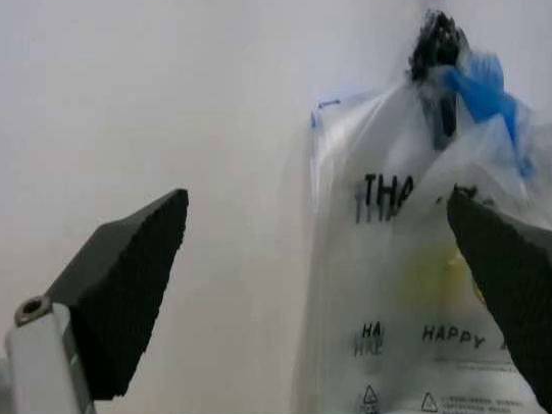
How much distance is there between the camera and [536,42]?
44.9cm

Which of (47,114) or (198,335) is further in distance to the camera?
(198,335)

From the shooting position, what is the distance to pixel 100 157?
401mm

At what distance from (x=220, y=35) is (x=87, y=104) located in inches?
6.59

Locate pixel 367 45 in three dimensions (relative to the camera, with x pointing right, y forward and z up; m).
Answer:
(0.120, 0.421, 0.157)

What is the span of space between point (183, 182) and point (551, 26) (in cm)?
53.6

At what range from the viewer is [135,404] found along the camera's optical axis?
0.452m

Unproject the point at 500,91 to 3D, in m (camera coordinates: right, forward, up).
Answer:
(0.311, 0.439, 0.120)

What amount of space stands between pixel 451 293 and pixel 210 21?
415mm

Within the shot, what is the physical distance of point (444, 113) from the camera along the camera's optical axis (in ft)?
1.310

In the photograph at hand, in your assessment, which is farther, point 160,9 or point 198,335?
point 198,335

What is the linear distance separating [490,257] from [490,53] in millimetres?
450

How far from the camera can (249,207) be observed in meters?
0.433

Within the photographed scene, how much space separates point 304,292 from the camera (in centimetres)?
45.8

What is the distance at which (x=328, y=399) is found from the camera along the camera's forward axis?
16.22 inches

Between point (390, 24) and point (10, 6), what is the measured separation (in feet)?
1.450

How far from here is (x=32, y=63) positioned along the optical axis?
1.236 feet

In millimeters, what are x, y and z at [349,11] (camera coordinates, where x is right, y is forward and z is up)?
(94, 412, 186)

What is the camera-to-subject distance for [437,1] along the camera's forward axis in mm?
424

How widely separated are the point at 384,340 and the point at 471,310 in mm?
138
